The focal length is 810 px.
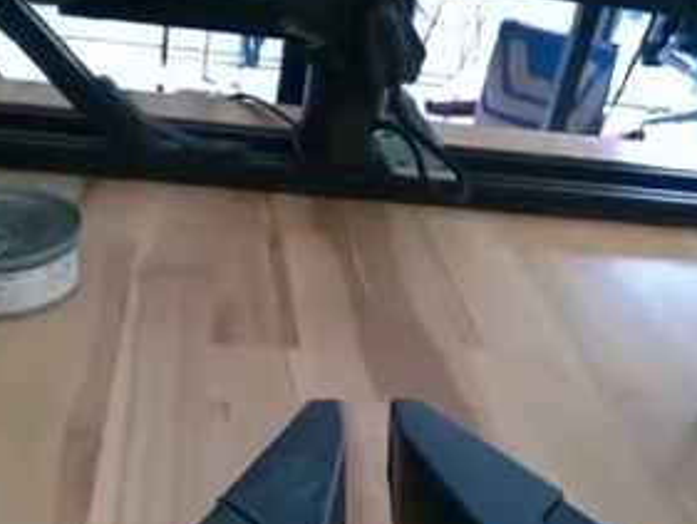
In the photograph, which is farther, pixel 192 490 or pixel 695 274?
pixel 695 274

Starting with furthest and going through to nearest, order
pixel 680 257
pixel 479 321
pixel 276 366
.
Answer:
pixel 680 257
pixel 479 321
pixel 276 366

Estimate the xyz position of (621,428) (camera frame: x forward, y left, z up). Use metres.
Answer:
(0.387, -0.129, -0.079)

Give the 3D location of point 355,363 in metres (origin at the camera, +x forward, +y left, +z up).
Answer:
(0.395, -0.003, -0.050)

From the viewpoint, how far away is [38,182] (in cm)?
51.4

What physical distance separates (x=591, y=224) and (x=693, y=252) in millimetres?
71

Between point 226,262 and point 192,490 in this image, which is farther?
point 226,262

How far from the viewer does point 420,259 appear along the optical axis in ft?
1.655

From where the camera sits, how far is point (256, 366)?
38.1 cm

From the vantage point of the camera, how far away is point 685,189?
0.662m

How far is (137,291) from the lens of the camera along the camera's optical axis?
41.8 centimetres

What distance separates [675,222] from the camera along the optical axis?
24.23 inches

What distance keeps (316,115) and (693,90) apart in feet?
10.706

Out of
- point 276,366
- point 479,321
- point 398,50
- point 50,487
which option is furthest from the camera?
point 398,50

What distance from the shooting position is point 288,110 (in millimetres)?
647

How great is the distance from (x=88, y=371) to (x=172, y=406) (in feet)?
0.145

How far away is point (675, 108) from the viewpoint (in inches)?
129.41

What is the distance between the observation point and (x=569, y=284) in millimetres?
507

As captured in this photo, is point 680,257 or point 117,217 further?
point 680,257

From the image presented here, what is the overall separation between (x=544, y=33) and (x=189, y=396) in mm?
2630

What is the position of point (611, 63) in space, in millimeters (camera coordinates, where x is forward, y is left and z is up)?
(2942, -926, 701)

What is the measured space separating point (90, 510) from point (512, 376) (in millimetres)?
217

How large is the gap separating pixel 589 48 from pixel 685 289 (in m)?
2.235
